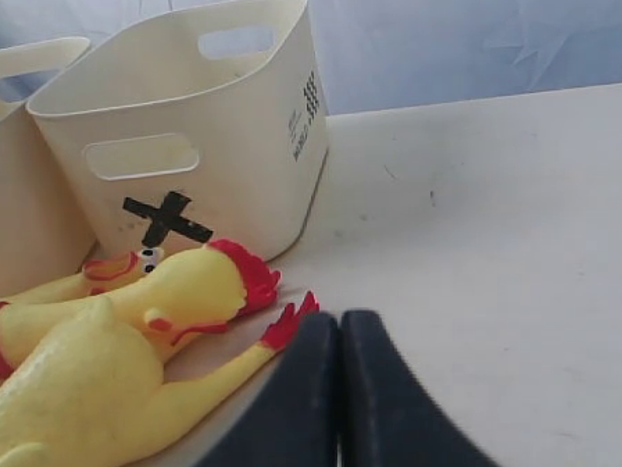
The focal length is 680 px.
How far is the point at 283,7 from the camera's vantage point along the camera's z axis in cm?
60.0

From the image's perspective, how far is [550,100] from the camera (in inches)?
24.30

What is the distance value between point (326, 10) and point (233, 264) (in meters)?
0.461

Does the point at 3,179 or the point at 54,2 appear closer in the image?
the point at 3,179

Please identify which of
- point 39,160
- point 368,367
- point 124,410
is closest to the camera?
point 368,367

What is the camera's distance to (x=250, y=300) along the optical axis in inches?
16.89

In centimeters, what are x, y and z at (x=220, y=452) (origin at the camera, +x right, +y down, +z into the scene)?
(-1.0, 2.4, 7.8)

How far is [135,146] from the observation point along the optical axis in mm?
479

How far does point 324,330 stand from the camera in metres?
0.109

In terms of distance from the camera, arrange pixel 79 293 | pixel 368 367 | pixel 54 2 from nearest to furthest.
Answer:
pixel 368 367 < pixel 79 293 < pixel 54 2

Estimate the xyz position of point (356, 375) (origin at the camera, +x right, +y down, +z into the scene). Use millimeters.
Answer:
(6, 19, 94)

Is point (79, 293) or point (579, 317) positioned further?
point (79, 293)

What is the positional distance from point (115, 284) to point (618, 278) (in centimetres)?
31.3

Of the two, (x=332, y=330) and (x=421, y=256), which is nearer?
(x=332, y=330)

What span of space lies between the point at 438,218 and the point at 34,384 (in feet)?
0.945

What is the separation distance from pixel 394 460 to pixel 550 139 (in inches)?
20.96

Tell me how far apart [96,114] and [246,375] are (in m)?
0.186

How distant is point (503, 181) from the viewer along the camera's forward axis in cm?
52.4

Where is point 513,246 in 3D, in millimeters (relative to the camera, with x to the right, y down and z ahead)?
(135, 9, 456)

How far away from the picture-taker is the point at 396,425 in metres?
0.082

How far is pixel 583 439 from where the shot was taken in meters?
0.326

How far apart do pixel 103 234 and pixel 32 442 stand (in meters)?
0.194

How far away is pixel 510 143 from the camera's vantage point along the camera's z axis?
569 mm
